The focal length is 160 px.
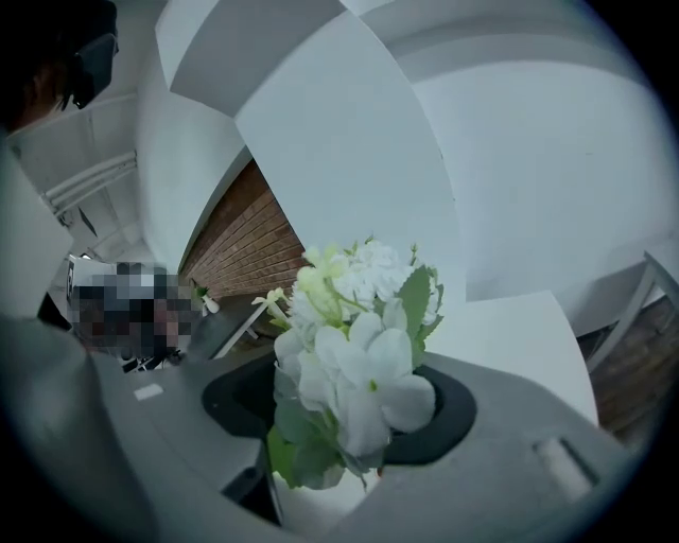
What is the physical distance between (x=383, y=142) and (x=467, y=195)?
0.265 metres

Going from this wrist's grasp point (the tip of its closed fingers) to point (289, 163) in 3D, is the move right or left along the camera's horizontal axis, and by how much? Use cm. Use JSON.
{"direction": "left", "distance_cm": 10.3}

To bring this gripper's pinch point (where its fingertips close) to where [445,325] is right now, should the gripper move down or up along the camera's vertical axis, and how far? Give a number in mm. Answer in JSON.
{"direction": "down", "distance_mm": 75}

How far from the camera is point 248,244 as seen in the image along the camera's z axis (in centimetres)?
84.7

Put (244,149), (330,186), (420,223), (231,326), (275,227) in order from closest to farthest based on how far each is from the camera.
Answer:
(420,223) < (330,186) < (244,149) < (275,227) < (231,326)

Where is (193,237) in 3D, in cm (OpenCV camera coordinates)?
(-105.8, -26.3, 92.1)

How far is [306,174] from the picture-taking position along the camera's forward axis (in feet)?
1.036

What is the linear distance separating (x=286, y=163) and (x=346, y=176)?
0.498 feet

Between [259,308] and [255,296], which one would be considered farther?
[255,296]

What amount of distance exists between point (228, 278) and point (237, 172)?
1034 millimetres

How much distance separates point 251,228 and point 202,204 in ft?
0.928

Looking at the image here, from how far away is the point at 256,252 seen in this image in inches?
34.15

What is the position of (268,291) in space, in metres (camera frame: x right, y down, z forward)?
(-0.486, 0.132, 1.076)

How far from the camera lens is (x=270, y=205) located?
0.627 m

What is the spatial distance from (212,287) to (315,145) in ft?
6.655

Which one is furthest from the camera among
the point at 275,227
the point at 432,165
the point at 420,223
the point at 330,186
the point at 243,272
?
the point at 243,272

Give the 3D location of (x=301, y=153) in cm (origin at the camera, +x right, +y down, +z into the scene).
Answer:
(-7.5, -25.5, 28.8)

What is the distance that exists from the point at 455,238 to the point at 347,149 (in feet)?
0.862

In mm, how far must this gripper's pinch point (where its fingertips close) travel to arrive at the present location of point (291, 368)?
44

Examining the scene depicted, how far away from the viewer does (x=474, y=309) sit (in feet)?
1.050

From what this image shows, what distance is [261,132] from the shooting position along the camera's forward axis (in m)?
0.284

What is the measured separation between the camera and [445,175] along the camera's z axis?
0.682ft

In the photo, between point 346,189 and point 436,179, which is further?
point 346,189

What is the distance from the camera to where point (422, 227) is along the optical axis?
274 mm

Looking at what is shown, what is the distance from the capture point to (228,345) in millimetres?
794

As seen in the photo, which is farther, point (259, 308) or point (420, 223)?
point (259, 308)

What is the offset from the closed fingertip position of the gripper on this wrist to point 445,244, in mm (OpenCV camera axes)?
(218, -108, 166)
